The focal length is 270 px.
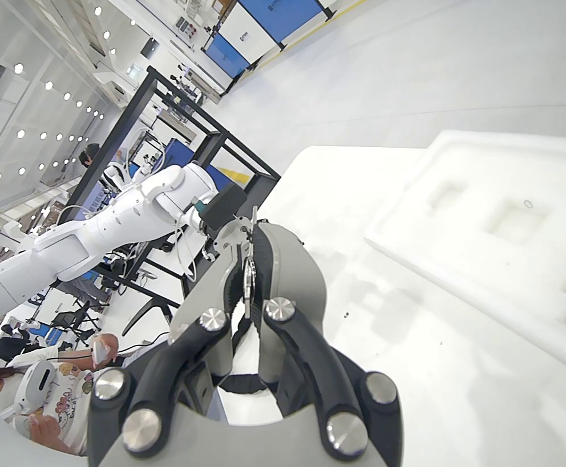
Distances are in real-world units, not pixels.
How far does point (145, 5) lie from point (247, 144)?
107.12 inches

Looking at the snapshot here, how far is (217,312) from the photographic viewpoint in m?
0.08

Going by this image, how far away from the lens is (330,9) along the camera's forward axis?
10.130 ft

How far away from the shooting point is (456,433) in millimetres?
269

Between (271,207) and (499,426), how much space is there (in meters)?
0.63

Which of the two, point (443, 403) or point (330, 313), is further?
point (330, 313)

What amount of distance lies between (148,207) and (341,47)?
2.83m

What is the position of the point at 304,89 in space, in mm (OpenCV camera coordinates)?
(200, -1420, 2701)

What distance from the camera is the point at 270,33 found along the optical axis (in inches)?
149.43

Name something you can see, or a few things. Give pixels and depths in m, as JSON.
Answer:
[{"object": "thin metal key", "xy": [247, 275], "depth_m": 0.111}]

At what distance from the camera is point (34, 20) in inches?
130.81

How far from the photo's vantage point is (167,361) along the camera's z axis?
0.228ft

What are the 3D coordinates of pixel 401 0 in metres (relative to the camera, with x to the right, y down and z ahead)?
(0.957, -1.882, 2.192)

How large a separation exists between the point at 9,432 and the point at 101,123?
645.8 centimetres

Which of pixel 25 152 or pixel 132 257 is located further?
pixel 25 152

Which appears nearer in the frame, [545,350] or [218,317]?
[218,317]

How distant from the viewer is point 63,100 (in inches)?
181.71

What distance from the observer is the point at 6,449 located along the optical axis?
0.29m
